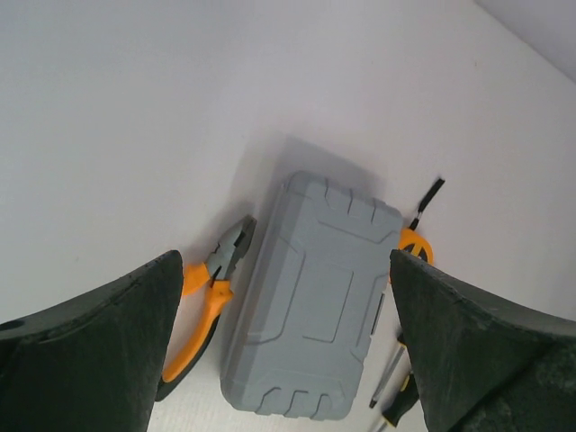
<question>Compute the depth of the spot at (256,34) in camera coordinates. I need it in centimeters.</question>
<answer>31.2 centimeters</answer>
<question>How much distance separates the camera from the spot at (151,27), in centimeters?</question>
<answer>27.8 centimeters</answer>
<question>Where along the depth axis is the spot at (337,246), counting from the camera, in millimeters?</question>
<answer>294 millimeters</answer>
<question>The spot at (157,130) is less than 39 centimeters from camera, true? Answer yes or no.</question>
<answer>yes</answer>
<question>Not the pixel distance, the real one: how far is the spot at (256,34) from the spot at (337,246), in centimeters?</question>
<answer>20.2 centimeters</answer>
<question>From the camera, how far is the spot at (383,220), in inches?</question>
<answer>12.3 inches</answer>
